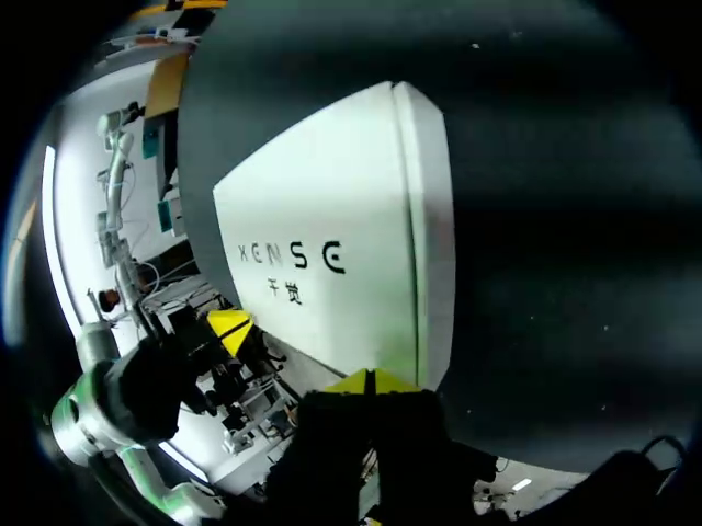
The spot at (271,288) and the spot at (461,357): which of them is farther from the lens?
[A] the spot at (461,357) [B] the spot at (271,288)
[B] the spot at (271,288)
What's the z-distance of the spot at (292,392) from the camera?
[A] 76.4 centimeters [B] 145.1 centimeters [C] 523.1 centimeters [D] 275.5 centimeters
[D] 275.5 centimeters
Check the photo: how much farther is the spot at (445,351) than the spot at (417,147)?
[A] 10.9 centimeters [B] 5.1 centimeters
[B] 5.1 centimeters
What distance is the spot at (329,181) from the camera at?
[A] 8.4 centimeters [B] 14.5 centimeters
[A] 8.4 centimeters
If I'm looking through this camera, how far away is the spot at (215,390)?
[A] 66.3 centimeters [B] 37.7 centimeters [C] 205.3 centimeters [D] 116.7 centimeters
[C] 205.3 centimeters
